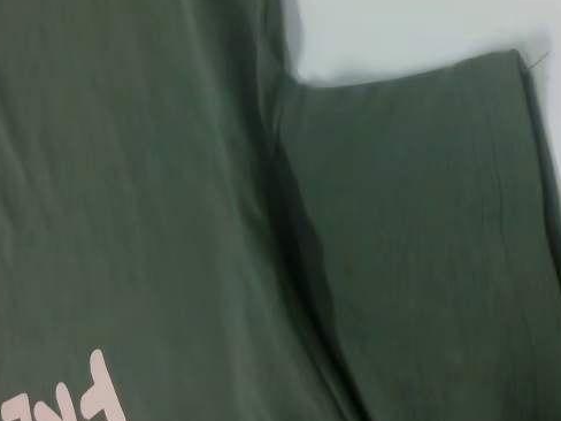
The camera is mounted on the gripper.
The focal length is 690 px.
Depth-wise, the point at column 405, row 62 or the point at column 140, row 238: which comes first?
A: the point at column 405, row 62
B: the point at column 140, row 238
A: the point at column 405, row 62
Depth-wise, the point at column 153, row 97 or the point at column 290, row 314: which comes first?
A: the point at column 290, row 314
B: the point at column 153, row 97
A: the point at column 290, row 314
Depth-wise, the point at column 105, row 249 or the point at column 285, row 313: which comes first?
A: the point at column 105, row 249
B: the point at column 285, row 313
B: the point at column 285, row 313
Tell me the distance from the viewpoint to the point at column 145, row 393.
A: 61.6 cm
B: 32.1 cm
B: 32.1 cm
